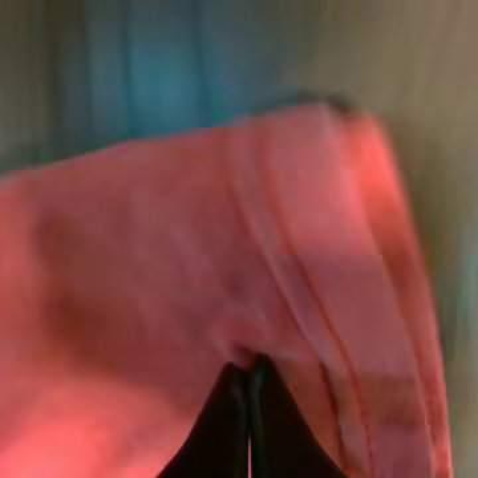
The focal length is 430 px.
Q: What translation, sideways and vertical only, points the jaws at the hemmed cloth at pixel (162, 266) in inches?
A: Left by 0.8 inches, up by 1.0 inches
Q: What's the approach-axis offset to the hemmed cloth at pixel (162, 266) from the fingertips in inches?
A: About 0.4 inches
